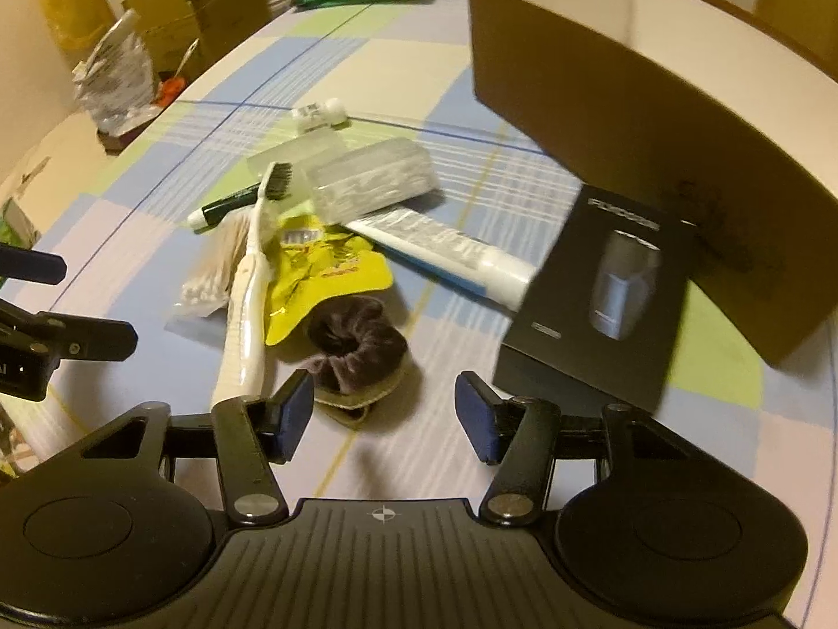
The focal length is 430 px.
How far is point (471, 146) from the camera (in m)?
0.34
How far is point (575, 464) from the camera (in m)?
0.17
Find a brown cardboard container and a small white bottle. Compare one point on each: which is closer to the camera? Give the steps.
Brown cardboard container: pixel (655, 88), depth ≈ 18.8 cm
Small white bottle: pixel (311, 117), depth ≈ 36.7 cm
Comparison: 18.8 < 36.7
Closer to the camera: brown cardboard container
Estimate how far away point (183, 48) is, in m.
1.04
